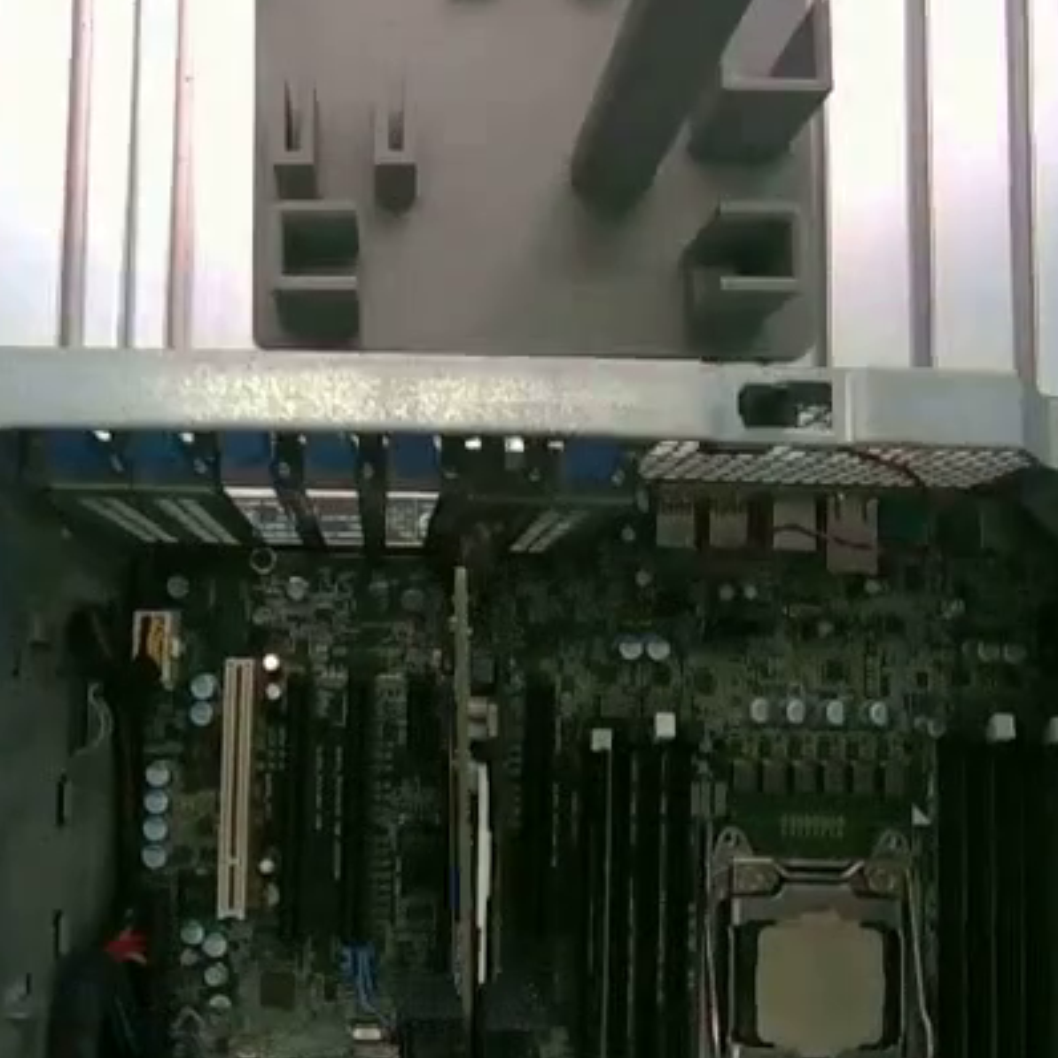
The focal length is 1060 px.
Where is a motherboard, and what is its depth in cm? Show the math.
Location: (618, 777)
Edge pixels: (138, 799), (938, 816)
Size in the image = √((938 − 138)² + (816 − 799)²) = 800 px
Physical size ≈ 27.4 cm
Distance = focal length × physical size ÷ size in the image = 1060 × 27.4 ÷ 800 = 36.3 cm
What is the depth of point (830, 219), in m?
0.393
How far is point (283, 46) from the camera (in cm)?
38.9
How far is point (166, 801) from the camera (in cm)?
35.2
